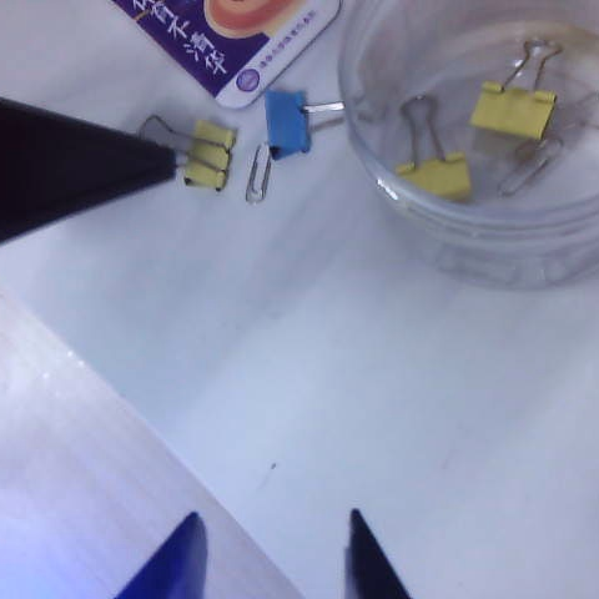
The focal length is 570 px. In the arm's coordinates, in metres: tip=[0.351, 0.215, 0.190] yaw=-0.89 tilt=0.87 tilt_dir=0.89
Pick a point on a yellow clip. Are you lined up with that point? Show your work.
Yellow clip: pixel (513, 111)
Going straight down, the gripper lands at: (382, 494)
Offset right in the picture ≈ 0.050 m
Offset up in the picture ≈ 0.129 m
Picture right, in the arm's axes = (cos(yaw), sin(yaw)) = (cos(-0.89), sin(-0.89)) = (0.629, -0.777)
Picture up, in the arm's axes = (-sin(yaw), cos(yaw)) = (0.777, 0.629)
Move = offset right × picture right + offset up × picture up = 0.050 × (0.629, -0.777) + 0.129 × (0.777, 0.629) = (0.132, 0.042) m
New position = tip + move = (0.351, 0.215) + (0.132, 0.042) = (0.483, 0.257) m
Length of the move = √(0.132² + 0.042²) = 0.139 m
Lined up (within 0.02 m)? 0.139 ≥ 0.02, so no
